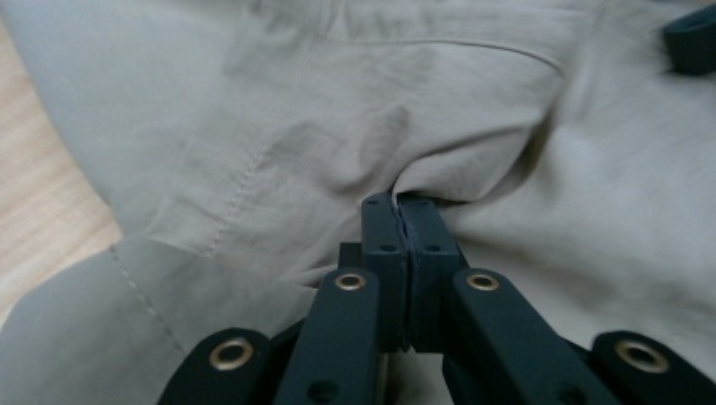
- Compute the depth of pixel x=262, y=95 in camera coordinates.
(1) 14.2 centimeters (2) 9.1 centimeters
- (1) 14.2 centimeters
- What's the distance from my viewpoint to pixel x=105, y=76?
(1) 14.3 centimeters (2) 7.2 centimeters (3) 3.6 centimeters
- (1) 14.3 centimeters
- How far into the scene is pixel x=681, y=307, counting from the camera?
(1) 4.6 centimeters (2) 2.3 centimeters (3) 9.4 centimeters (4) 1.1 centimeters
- (3) 9.4 centimeters
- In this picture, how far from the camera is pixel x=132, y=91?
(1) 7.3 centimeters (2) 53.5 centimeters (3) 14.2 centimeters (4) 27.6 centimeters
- (3) 14.2 centimeters
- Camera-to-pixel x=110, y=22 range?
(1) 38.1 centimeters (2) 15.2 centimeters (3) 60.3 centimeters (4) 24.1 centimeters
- (2) 15.2 centimeters
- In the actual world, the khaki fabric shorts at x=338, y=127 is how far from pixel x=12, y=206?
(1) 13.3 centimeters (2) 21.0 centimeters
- (1) 13.3 centimeters
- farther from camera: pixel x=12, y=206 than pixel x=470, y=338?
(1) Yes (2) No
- (1) Yes
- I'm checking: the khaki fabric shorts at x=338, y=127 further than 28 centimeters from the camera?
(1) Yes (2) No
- (2) No
